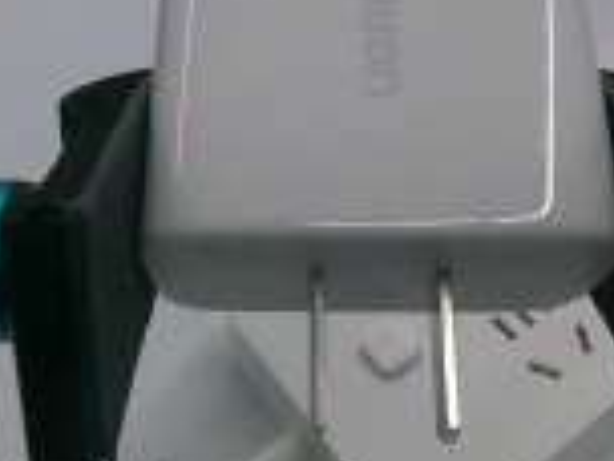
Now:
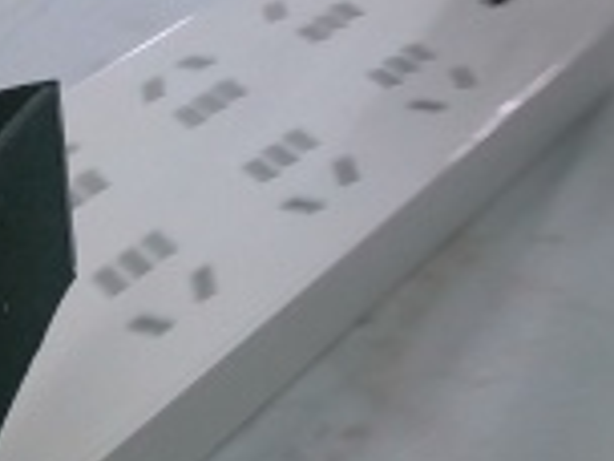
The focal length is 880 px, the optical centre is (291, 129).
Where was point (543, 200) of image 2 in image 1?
out of view
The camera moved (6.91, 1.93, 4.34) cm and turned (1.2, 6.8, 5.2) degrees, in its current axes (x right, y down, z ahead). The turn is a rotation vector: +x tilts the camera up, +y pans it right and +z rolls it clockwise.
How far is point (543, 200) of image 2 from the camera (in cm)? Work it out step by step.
Same point in image 1: out of view, so can't triangulate
Depth by eye ~ 22.7 cm
